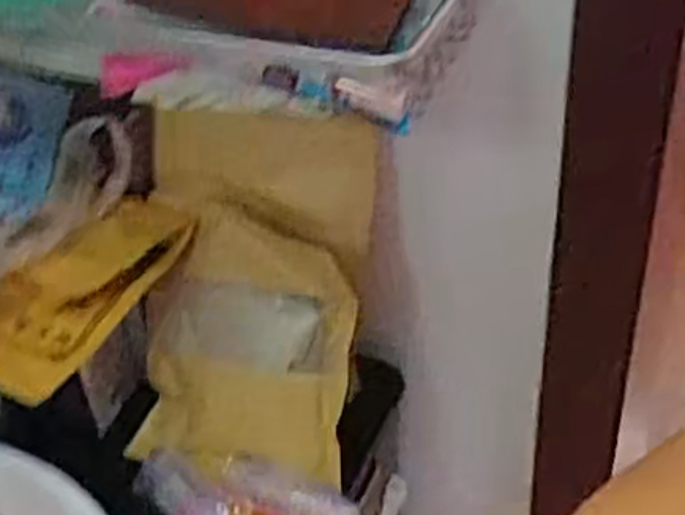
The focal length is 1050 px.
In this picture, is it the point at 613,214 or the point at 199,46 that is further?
the point at 613,214

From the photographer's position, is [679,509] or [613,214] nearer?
[679,509]

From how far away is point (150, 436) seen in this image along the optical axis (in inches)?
32.80

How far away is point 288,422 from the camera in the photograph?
2.700 feet

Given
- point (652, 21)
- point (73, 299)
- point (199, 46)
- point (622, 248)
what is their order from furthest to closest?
point (622, 248), point (73, 299), point (652, 21), point (199, 46)

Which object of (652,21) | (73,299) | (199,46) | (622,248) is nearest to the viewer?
(199,46)

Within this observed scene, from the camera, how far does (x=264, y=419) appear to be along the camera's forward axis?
2.710ft

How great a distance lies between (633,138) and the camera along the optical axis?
2.586 feet

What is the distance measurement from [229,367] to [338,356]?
0.287 feet

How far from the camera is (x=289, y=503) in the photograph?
2.596ft

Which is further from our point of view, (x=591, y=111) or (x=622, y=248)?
(x=622, y=248)

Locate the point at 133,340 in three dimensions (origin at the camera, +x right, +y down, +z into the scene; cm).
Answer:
(-17.6, 7.0, 87.5)

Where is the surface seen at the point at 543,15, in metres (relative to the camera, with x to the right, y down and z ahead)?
(0.144, -0.174, 0.767)

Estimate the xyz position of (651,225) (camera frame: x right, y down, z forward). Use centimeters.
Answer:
(24.6, -2.6, 85.8)

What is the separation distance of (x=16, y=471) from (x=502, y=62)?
18.62 inches

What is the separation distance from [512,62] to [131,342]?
381 mm

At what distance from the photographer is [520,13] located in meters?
0.761

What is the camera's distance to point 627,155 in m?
0.799

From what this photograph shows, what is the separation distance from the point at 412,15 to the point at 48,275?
339 mm

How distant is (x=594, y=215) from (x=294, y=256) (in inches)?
9.31

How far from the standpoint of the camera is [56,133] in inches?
31.65

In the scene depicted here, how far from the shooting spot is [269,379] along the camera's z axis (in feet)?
2.699

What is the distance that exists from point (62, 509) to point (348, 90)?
37.8cm
